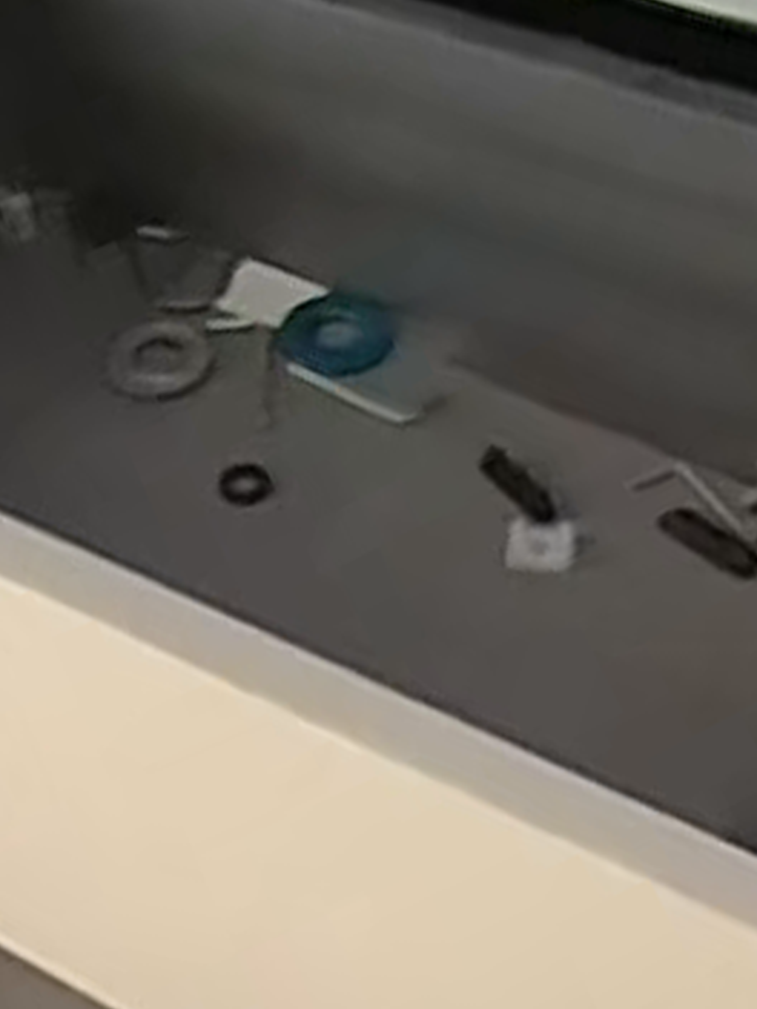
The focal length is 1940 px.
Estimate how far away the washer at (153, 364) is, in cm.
78.6
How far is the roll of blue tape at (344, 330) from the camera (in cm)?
78.5
